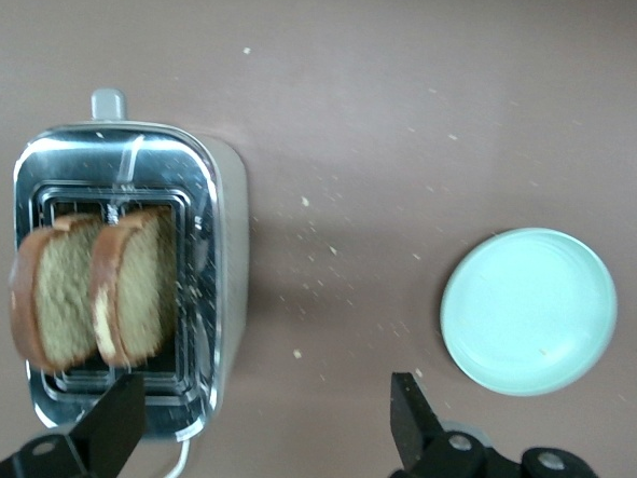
### Moving forward 9 centimetres along where it's aimed, does the hand stay short of the toaster? True or false?
True.

### From the hand camera, give the toaster's vertical offset from the gripper centerline. In cm, please. Leave out the unit. Positive means up.
9.1

### For the blue plate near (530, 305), what's the left/right correction for the gripper? In cm, please. Leave out the unit. Use signs: + is right.
28.9

### left/right distance from the fingertips to the toaster
In cm, please. Leave out the unit. Positive means right.
-12.1

### From the camera, how far is the bread slice near (53, 337)? In cm, please. Leave out the unit.
27.7

### Guess how far the blue plate is from the lens. In cm, please. Leave out the unit.
49.3

### How far across, left or right, is the bread slice near (53, 337) from the jaws? In cm, please. Leave out the unit. Use signs: + is right.
-15.2

